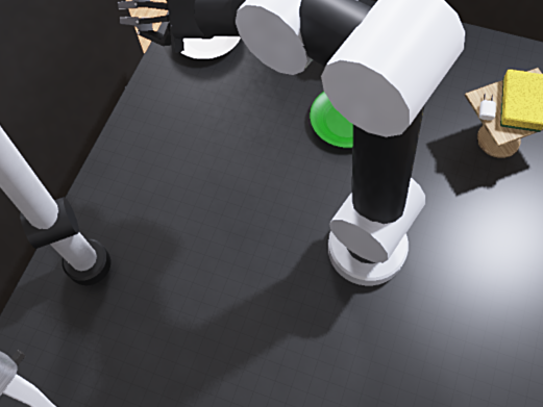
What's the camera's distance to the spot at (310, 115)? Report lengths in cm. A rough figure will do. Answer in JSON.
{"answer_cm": 114}
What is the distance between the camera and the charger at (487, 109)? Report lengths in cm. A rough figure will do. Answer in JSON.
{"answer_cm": 100}
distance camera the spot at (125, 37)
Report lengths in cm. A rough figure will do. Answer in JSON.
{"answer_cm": 166}
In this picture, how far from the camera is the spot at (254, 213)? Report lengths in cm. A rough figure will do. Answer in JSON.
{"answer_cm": 108}
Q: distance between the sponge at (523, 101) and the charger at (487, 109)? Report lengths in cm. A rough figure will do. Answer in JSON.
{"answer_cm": 6}
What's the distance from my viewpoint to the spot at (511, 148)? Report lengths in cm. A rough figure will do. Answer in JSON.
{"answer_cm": 111}
